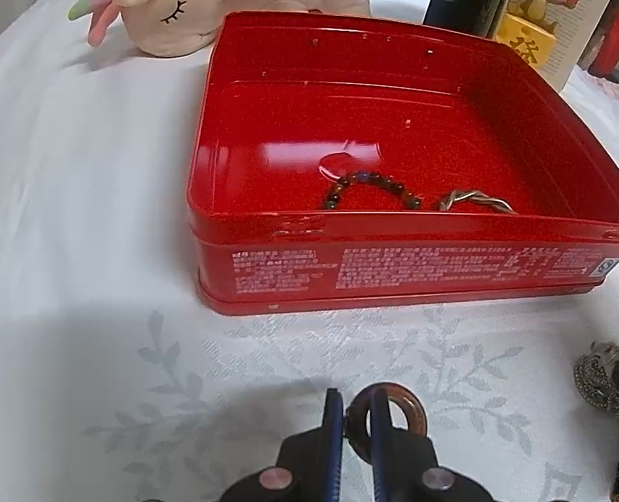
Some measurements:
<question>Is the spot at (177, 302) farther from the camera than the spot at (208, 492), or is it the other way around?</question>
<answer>spot at (177, 302)</answer>
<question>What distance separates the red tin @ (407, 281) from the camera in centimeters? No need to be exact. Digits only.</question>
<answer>18</answer>
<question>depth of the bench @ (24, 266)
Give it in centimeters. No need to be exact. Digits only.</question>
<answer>20</answer>
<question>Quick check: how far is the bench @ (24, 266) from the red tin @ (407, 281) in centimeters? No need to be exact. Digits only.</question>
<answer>22</answer>
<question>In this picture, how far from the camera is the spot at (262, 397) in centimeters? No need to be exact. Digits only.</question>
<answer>17</answer>
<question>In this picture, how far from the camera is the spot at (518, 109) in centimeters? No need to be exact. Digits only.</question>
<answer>30</answer>
